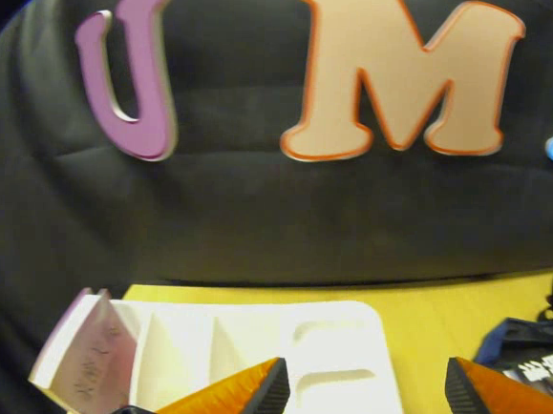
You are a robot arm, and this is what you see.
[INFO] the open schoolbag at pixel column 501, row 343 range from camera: 13.0 inches.
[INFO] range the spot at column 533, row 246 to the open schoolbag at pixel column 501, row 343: 11.0 inches.
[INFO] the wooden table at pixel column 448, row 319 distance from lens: 18.8 inches.
